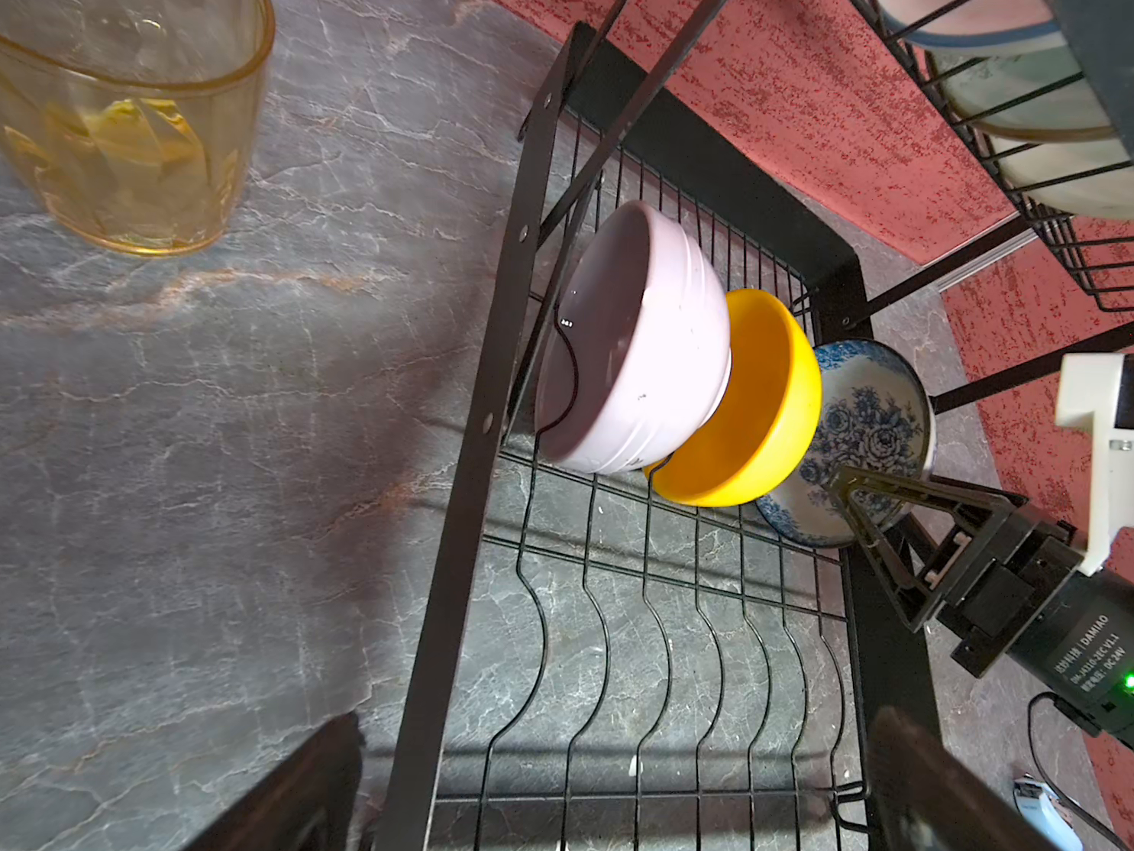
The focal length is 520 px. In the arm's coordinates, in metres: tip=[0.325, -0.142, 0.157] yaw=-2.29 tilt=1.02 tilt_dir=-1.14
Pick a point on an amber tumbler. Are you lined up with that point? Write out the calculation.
Amber tumbler: at (102, 111)
Going straight down, the gripper lands at: (403, 723)
Gap right in the picture ≈ -0.122 m
Gap up in the picture ≈ 0.143 m
Picture right, in the arm's axes = (cos(yaw), sin(yaw)) = (cos(-2.29), sin(-2.29)) = (-0.659, -0.752)
Picture up, in the arm's axes = (-sin(yaw), cos(yaw)) = (0.752, -0.659)
Move = gap right × picture right + gap up × picture up = -0.122 × (-0.659, -0.752) + 0.143 × (0.752, -0.659) = (0.188, -0.002) m
Goal = tip + move = (0.325, -0.142) + (0.188, -0.002) = (0.513, -0.144) m
Distance to move = √(0.188² + (-0.002)²) = 0.188 m
Lined up (within 0.02 m)? 0.188 ≥ 0.02, so no
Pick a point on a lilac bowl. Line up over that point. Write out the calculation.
Lilac bowl: at (650, 342)
Going straight down, the gripper lands at: (403, 723)
Gap right in the picture ≈ 0.038 m
Gap up in the picture ≈ 0.116 m
Picture right, in the arm's axes = (cos(yaw), sin(yaw)) = (cos(-2.29), sin(-2.29)) = (-0.659, -0.752)
Picture up, in the arm's axes = (-sin(yaw), cos(yaw)) = (0.752, -0.659)
Move = gap right × picture right + gap up × picture up = 0.038 × (-0.659, -0.752) + 0.116 × (0.752, -0.659) = (0.062, -0.105) m
Goal = tip + move = (0.325, -0.142) + (0.062, -0.105) = (0.387, -0.247) m
Distance to move = √(0.062² + (-0.105)²) = 0.122 m
Already lined up (within 0.02 m)? 0.122 ≥ 0.02, so no
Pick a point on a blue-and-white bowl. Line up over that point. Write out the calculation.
Blue-and-white bowl: at (871, 421)
Going straight down, the gripper lands at: (403, 723)
Gap right in the picture ≈ 0.226 m
Gap up in the picture ≈ 0.150 m
Picture right, in the arm's axes = (cos(yaw), sin(yaw)) = (cos(-2.29), sin(-2.29)) = (-0.659, -0.752)
Picture up, in the arm's axes = (-sin(yaw), cos(yaw)) = (0.752, -0.659)
Move = gap right × picture right + gap up × picture up = 0.226 × (-0.659, -0.752) + 0.150 × (0.752, -0.659) = (-0.036, -0.269) m
Goal = tip + move = (0.325, -0.142) + (-0.036, -0.269) = (0.289, -0.411) m
Distance to move = √((-0.036)² + (-0.269)²) = 0.271 m
Already lined up (within 0.02 m)? 0.271 ≥ 0.02, so no
